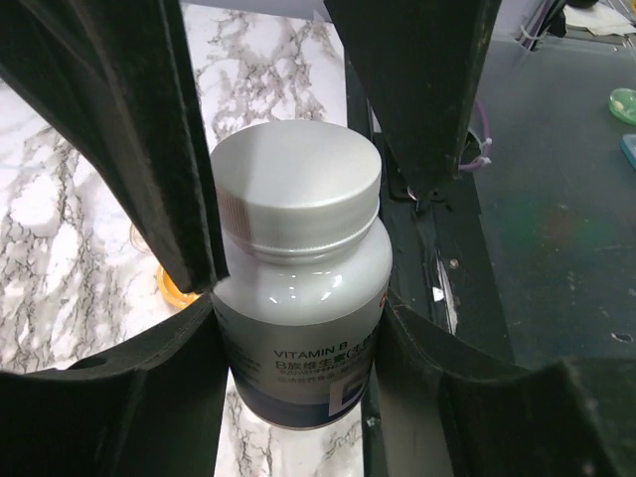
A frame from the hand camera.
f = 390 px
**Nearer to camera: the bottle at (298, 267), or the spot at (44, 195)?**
The bottle at (298, 267).

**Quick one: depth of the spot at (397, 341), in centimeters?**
9.4 centimeters.

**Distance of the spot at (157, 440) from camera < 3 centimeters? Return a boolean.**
False

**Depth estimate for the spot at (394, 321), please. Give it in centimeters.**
10.3 centimeters.

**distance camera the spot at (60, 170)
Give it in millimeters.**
421 millimeters.

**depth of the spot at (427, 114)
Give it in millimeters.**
97 millimeters.

